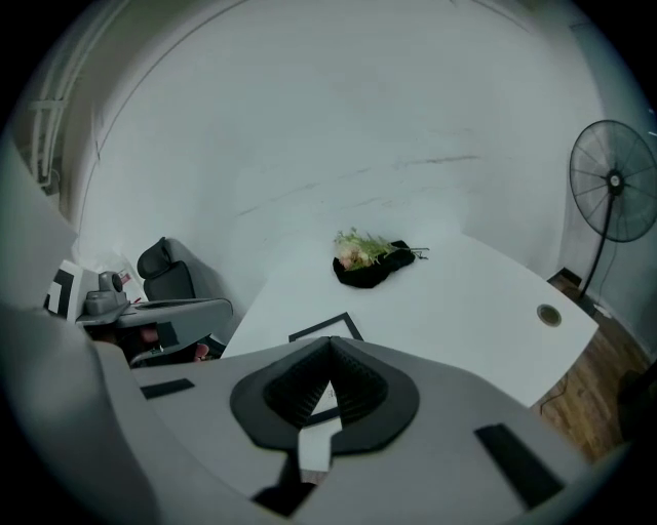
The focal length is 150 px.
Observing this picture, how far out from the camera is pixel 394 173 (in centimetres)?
49.3

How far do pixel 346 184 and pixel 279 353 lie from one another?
55.3 cm

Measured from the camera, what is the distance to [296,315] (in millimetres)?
426

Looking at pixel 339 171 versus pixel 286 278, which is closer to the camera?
pixel 339 171

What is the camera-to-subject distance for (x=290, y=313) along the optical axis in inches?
17.38

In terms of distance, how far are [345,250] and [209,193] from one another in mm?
609

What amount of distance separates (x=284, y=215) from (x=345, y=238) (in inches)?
9.76

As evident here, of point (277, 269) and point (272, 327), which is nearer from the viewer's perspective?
point (272, 327)

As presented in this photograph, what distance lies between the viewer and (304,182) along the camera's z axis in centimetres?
51.7

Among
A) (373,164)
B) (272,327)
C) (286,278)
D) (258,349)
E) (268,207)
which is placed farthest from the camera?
(286,278)

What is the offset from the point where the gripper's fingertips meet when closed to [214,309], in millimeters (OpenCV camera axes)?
(-98, -9, 11)

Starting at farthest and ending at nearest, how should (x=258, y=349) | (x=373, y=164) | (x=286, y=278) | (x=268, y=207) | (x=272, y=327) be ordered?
(x=286, y=278) > (x=268, y=207) > (x=373, y=164) > (x=272, y=327) > (x=258, y=349)

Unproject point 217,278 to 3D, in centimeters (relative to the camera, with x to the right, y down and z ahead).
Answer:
(-59.1, 9.2, 70.7)

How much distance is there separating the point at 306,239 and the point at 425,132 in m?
0.616

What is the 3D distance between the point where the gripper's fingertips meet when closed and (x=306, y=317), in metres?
0.324

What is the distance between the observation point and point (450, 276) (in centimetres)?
37.7

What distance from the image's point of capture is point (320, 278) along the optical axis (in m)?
0.578

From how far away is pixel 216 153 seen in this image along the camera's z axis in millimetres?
457

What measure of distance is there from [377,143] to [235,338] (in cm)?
78.2

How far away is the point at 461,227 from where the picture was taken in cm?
55.9

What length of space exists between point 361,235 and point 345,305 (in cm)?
29.8

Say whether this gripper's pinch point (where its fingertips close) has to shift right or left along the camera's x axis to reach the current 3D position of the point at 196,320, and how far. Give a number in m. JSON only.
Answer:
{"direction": "left", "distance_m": 0.100}

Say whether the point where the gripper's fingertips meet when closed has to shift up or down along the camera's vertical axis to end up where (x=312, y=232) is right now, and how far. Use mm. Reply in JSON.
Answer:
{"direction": "up", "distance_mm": 165}

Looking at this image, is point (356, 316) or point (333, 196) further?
point (333, 196)

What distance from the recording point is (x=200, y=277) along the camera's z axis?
2.331ft

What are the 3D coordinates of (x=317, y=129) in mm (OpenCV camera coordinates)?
(-42, -449, 436)

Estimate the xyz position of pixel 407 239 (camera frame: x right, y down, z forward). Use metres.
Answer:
(0.315, -0.088, 0.594)
